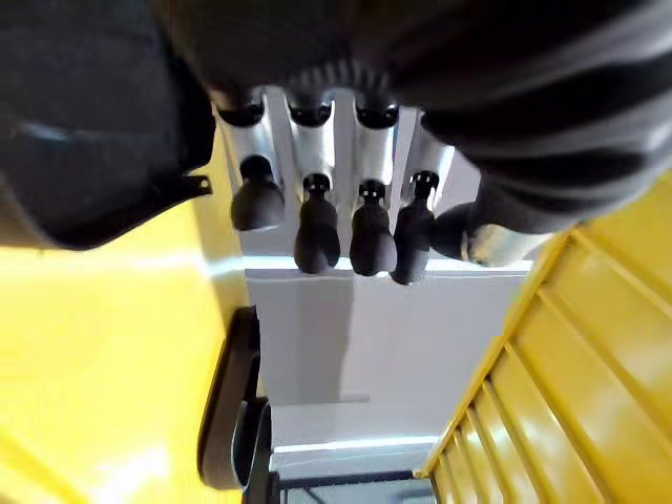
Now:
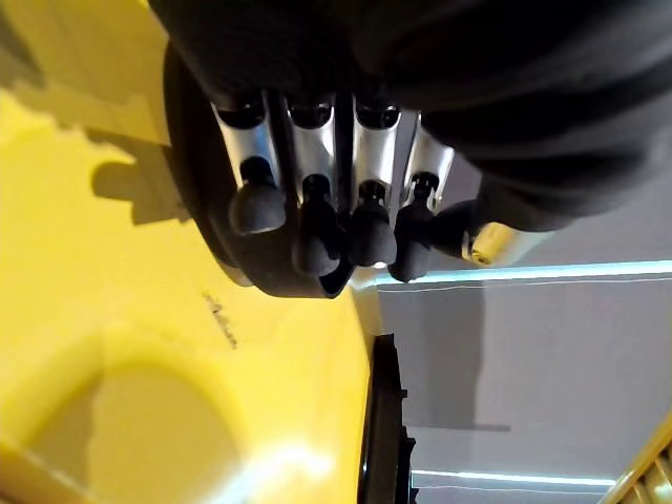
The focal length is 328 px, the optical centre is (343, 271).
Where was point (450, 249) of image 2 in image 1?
on the gripper
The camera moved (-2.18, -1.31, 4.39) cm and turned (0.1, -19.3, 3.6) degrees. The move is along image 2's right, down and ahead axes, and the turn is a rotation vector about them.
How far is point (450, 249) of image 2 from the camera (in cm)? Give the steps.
Match in image 1: it moves with the camera, so can't triangulate
Depth by eye ≈ 11.7 cm
